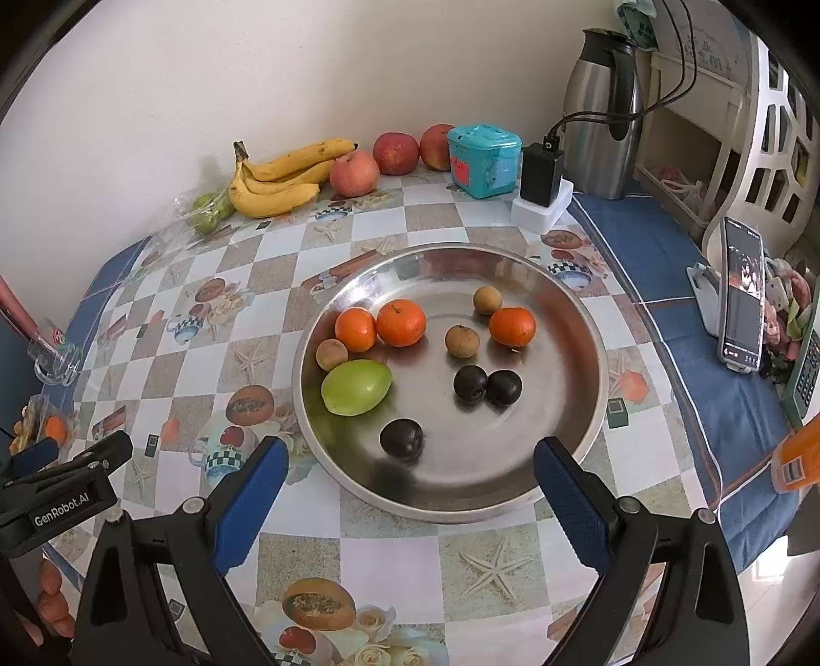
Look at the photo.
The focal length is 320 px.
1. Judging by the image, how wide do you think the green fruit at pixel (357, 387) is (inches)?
2.1
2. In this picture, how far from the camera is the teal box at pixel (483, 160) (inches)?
12.8
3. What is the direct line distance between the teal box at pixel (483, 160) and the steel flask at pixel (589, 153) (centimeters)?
18.6
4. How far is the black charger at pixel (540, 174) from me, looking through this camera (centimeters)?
27.9
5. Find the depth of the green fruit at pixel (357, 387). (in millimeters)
215
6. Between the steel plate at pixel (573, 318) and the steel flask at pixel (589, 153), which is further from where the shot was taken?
steel flask
